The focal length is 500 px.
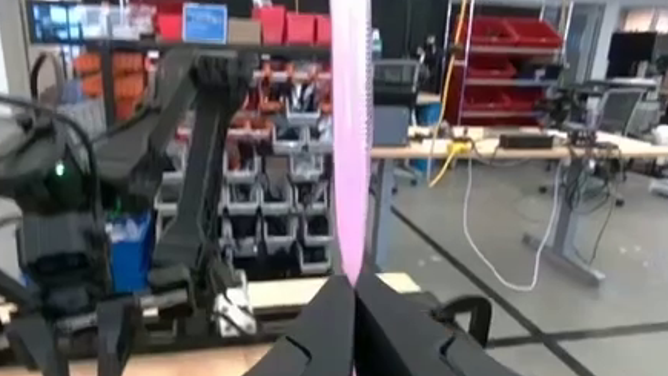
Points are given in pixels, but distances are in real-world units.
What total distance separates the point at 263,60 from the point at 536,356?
1758mm

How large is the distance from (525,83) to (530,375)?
3.499m

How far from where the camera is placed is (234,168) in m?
2.286

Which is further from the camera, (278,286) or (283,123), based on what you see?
(283,123)

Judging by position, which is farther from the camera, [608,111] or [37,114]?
[608,111]

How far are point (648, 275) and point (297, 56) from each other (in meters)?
2.424

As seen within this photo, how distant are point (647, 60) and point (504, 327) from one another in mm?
3724

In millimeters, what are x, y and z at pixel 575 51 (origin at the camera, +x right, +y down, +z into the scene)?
(2464, -1401, 5311)

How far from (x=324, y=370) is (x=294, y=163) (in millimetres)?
2250

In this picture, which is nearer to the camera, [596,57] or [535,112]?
[535,112]

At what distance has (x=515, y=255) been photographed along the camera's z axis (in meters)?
3.197

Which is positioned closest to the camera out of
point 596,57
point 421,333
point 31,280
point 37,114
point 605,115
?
point 421,333

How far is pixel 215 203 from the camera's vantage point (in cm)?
67.7

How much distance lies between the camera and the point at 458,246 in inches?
129.34

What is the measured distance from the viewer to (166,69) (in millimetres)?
581

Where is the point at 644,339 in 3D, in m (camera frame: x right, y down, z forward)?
(1.420, 0.702, 2.335)

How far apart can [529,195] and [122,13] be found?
354.9 centimetres

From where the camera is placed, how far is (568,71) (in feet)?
16.895

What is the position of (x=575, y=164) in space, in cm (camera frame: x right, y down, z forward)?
(142.3, -13.3, 304.5)

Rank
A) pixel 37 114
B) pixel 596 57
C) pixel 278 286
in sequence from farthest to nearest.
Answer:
pixel 596 57, pixel 278 286, pixel 37 114

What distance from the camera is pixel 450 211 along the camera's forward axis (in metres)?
3.959

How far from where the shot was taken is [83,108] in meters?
2.478

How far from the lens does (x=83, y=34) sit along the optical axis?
244.0cm
